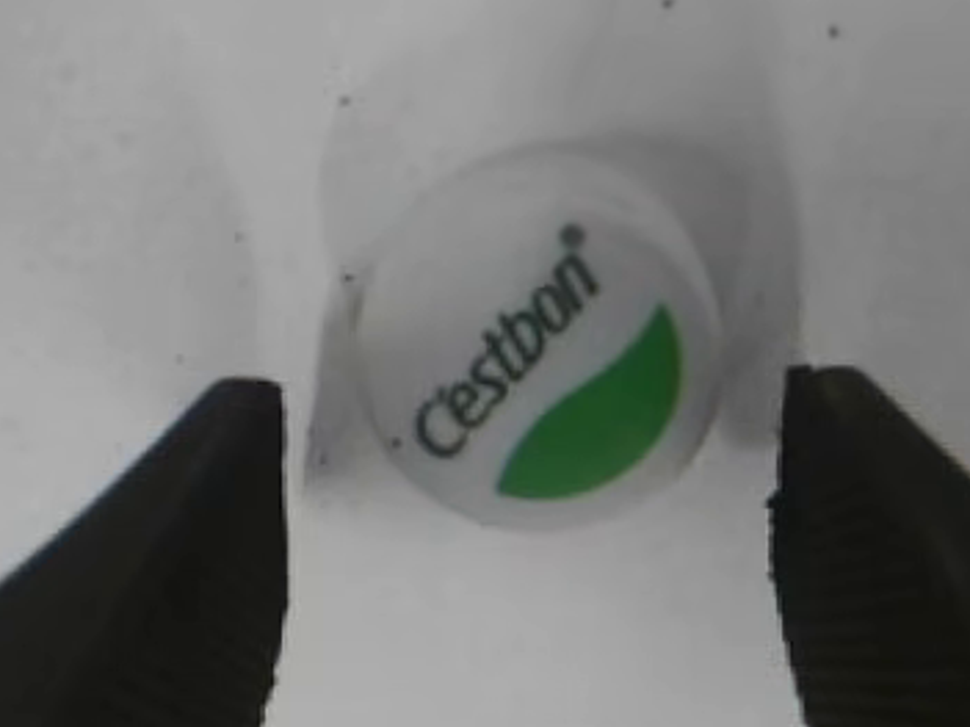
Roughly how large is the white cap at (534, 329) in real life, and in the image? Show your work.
Physical span ≈ 3.0 cm
Edges: (487, 164), (588, 518)
Apparent span = √((588 − 487)² + (518 − 164)²) = 368 px
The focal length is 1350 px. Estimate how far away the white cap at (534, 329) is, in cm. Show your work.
Distance = focal length × physical span ÷ apparent span = 1350 × 3.0 ÷ 368 = 11.0 cm
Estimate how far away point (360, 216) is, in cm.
11.6
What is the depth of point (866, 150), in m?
0.114
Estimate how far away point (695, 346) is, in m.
0.106
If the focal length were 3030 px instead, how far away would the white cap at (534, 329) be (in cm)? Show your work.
Distance = focal length × physical span ÷ apparent span = 3030 × 3.0 ÷ 368 = 24.7 cm
